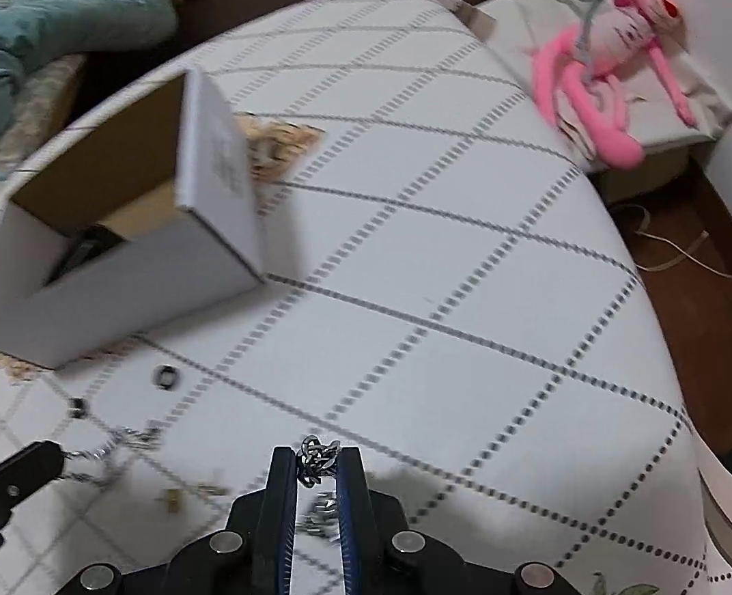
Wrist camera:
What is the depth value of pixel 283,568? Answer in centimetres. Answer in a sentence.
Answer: Seen from the camera, pixel 283,568 lies at a depth of 6.4 cm.
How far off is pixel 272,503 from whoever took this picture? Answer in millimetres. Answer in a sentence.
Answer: Pixel 272,503 appears at a camera distance of 80 mm.
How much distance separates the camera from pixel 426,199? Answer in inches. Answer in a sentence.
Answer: Pixel 426,199 is at a depth of 8.3 in.
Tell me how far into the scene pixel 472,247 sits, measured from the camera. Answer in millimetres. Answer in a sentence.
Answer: Along the camera's viewing axis, pixel 472,247 is 193 mm out.
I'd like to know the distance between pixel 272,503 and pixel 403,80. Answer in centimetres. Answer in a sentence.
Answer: Taking depth into account, pixel 272,503 and pixel 403,80 are 26.2 cm apart.
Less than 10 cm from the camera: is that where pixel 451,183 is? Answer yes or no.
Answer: no
